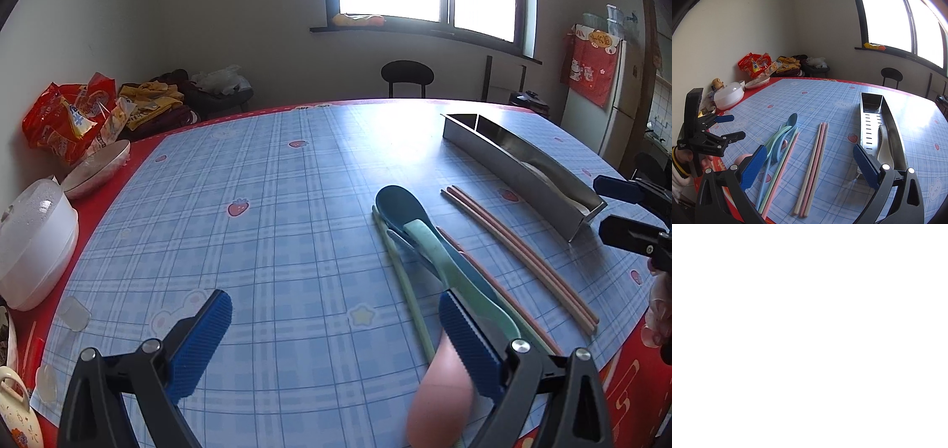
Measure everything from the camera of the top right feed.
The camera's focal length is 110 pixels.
Question: Depth-wise, the black stool at (x=892, y=76) or the blue plaid tablecloth at (x=818, y=100): which comes first?
A: the blue plaid tablecloth B: the black stool
Answer: A

Question: Depth of the spot at (x=863, y=47) from the viewer?
A: 126.7 cm B: 90.1 cm
Answer: B

Question: What is the depth value of the spot at (x=758, y=101)?
A: 226.1 cm B: 47.4 cm C: 103.5 cm D: 21.7 cm
Answer: B

Question: how far is the white lidded container at (x=729, y=97) from the black stool at (x=892, y=76) in real life
A: 61.6 cm B: 130.9 cm C: 13.7 cm D: 29.0 cm
Answer: B

Question: Looking at this photo, what's the depth of the spot at (x=764, y=128)?
A: 14.3 cm B: 3.3 cm C: 29.7 cm D: 6.9 cm
Answer: C

Question: Need depth of the loose chopsticks at (x=813, y=165) from the camera.
A: 179.6 cm B: 84.0 cm C: 39.3 cm D: 18.4 cm
Answer: D

Question: Nearer to camera: the white lidded container at (x=729, y=97), or the metal holder at (x=870, y=110)?
A: the metal holder B: the white lidded container
Answer: A

